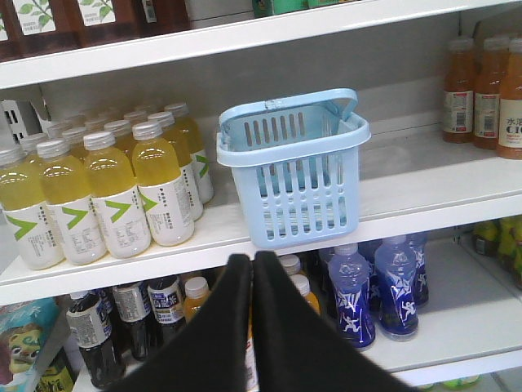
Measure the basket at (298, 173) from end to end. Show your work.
Physical size ~ 19.8 cm
Edge pixels: (285, 98), (310, 242)
Apparent size = sqrt((310 - 285)**2 + (242 - 98)**2) = 146 px
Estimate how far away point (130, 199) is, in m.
0.572
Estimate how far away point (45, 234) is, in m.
0.592
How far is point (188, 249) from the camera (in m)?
0.597
